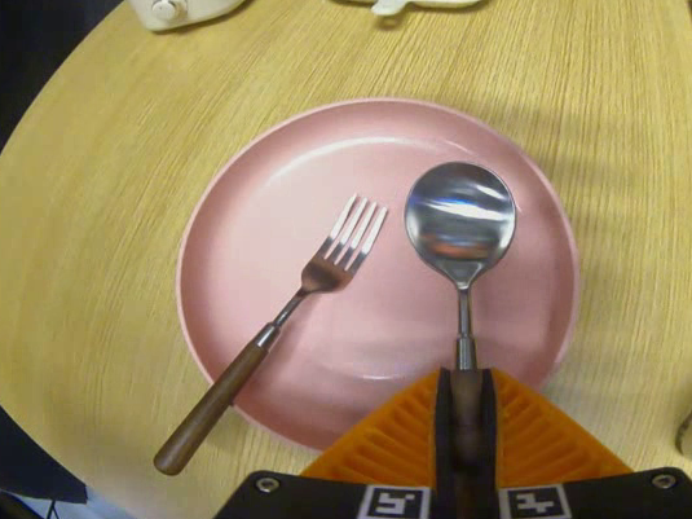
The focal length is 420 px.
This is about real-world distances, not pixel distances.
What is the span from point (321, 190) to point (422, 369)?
128 millimetres

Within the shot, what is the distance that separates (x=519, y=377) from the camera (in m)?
0.186

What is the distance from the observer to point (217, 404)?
0.610 feet

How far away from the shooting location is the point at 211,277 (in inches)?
9.41

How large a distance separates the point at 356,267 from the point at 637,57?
0.283 meters

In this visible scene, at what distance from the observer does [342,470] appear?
0.092 m

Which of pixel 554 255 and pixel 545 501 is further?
pixel 554 255

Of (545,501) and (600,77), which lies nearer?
(545,501)

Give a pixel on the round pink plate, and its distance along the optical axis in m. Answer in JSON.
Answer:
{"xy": [250, 212], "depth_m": 0.250}

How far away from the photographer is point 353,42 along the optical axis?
0.967ft

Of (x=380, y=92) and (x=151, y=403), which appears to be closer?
(x=151, y=403)

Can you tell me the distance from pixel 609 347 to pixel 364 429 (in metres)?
0.158

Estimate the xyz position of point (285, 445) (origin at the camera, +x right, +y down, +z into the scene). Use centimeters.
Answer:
(-4.2, 12.2, 22.2)

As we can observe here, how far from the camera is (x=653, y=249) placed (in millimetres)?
200

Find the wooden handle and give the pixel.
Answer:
[467,425]

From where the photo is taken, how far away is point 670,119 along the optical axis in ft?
0.711

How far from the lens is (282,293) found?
0.773 ft

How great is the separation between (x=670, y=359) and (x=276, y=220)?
0.805 feet

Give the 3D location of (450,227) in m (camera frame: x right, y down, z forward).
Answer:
(0.039, -0.014, 0.155)
